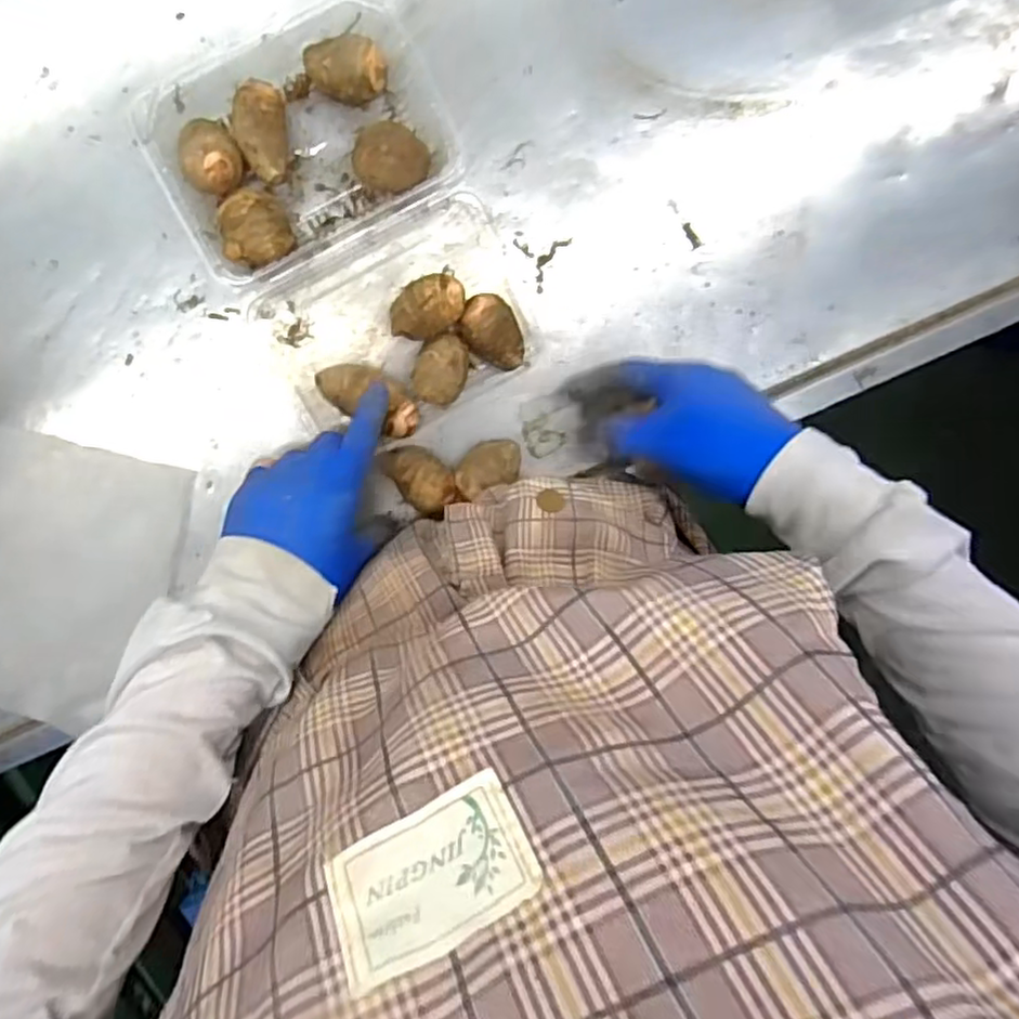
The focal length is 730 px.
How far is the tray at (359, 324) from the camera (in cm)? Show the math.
Endpoints: (266, 351), (511, 271)
Physical size ≈ 17.2 cm
Size in pixels = sqrt((511 - 266)^2 + (351 - 271)^2) = 258 px
Depth = focal length * physical size / size in pixels = 730 * 17.2 / 258 = 48.7 cm
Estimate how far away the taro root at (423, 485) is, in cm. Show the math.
Endpoints: (381, 452), (443, 514)
Physical size ≈ 6.0 cm
Size in pixels = sqrt((443 - 381)^2 + (514 - 452)^2) = 88 px
Depth = focal length * physical size / size in pixels = 730 * 6.0 / 88 = 49.8 cm
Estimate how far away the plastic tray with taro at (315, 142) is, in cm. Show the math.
Endpoints: (173, 211), (434, 77)
Physical size ≈ 18.8 cm
Size in pixels = sqrt((434 - 173)^2 + (211 - 77)^2) = 293 px
Depth = focal length * physical size / size in pixels = 730 * 18.8 / 293 = 46.8 cm
